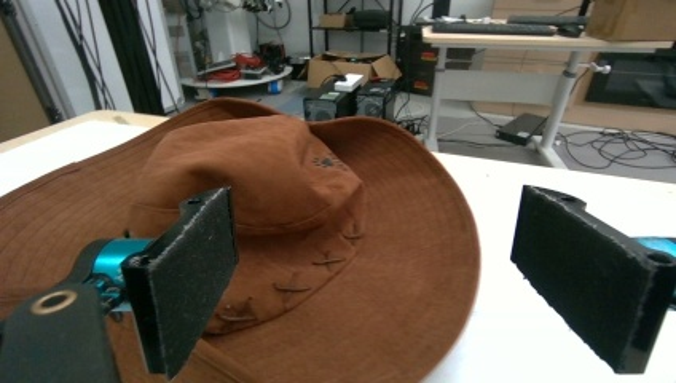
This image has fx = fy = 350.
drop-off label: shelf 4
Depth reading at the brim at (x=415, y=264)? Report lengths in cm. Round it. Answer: 25 centimeters
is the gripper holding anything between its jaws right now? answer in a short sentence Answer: no, the jaws are wide open and nothing is gripped between them.
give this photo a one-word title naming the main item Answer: hat
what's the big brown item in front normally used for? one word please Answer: wearing
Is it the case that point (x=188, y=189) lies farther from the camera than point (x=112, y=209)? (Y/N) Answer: N
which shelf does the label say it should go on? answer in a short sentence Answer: it should go on shelf 4.
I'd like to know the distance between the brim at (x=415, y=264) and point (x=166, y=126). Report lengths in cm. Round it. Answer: 29 centimeters
